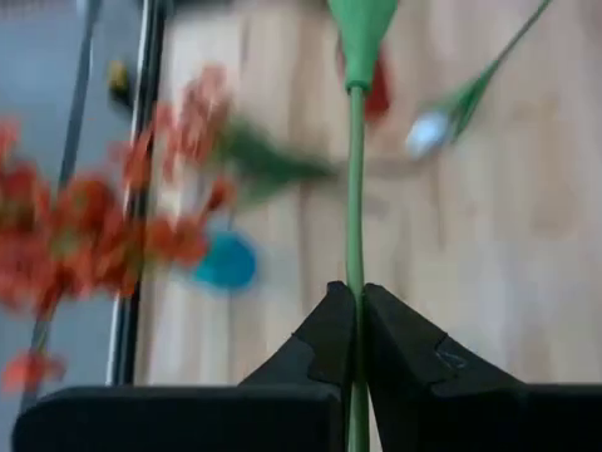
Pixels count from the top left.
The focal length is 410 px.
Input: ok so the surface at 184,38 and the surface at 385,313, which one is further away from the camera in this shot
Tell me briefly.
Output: The surface at 184,38, by depth.
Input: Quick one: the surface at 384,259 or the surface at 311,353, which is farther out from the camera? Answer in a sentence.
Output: The farther one is the surface at 384,259.
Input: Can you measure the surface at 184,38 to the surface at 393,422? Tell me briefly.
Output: Roughly 0.693 meters.
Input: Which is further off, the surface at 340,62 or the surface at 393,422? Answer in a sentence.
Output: It would be the surface at 340,62.
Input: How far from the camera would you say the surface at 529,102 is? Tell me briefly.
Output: 0.462 meters from the camera.
